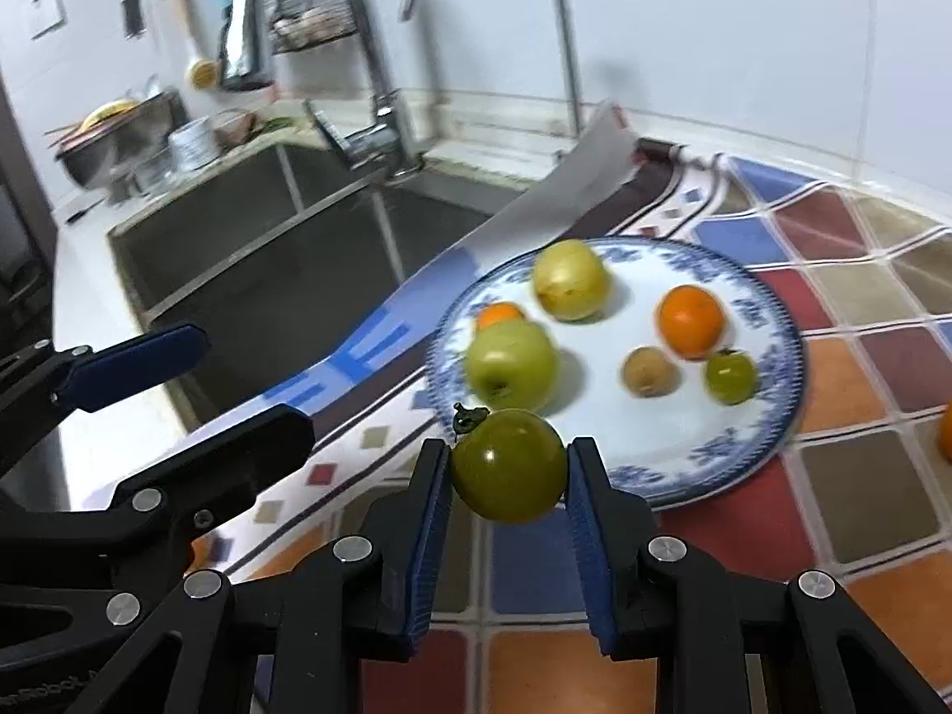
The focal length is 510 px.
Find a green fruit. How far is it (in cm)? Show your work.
Location: (511, 360)
Edge pixels: (464, 364), (558, 364)
Span in pixels = 558 - 464 = 94 px
Actual span: about 4.7 cm
Depth = focal length * actual span / span in pixels = 510 * 4.7 / 94 = 25.5 cm
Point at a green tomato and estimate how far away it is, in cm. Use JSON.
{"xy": [507, 468], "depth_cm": 10.7}
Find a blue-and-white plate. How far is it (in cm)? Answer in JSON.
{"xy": [681, 446], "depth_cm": 22.9}
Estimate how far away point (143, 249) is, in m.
0.640
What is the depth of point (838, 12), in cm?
26.8
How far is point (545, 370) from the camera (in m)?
0.246
